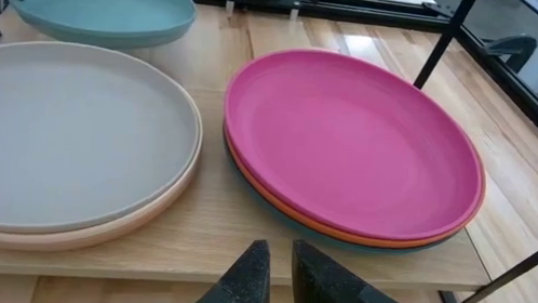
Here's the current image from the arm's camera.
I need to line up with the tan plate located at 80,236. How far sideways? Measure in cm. Left by 10.4 cm
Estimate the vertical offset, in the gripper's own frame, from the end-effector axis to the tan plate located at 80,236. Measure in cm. Down by 3.4 cm
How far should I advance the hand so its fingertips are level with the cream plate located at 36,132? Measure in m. 0.151 m
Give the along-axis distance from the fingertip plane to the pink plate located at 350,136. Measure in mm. 194 mm
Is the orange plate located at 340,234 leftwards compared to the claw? No
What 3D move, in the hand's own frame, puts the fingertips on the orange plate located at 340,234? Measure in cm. Right by 4.2 cm, down by 4.0 cm, forward by 9.0 cm
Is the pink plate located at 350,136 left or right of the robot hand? Right
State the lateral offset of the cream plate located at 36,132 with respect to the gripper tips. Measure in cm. Left by 16.4 cm
